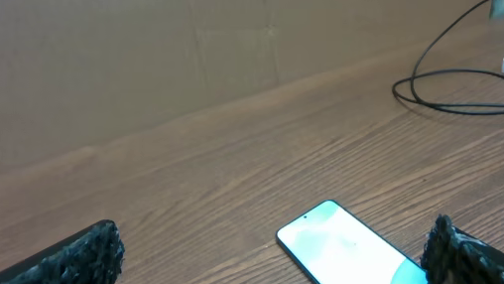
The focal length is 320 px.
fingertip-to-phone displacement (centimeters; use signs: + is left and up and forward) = -6.7, -15.4, 11.7
